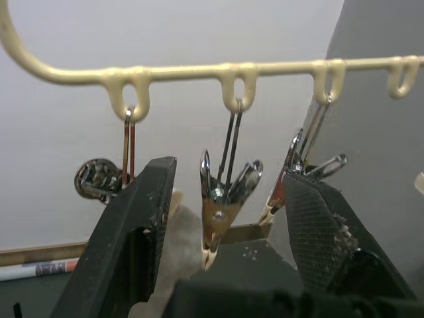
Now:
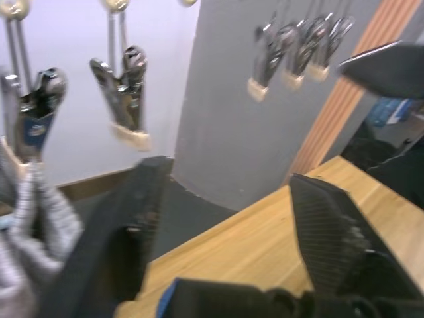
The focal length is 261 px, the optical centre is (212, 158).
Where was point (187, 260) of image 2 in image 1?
out of view
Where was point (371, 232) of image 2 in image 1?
on the gripper
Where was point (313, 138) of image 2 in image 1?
out of view
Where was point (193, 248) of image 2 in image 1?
out of view
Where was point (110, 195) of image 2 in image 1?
on the gripper
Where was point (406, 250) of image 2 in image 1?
out of view
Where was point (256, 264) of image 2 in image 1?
out of view
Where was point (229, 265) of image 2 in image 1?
out of view
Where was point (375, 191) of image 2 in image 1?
out of view
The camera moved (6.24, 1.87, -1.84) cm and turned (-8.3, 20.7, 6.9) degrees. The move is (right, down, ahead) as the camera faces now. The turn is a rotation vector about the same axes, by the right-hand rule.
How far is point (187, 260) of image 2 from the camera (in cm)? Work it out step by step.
In image 1: out of view, so can't triangulate
Depth ≈ 31.7 cm
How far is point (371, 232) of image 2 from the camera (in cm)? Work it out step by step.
In image 1: it moves with the camera, so can't triangulate
Depth ≈ 6.6 cm
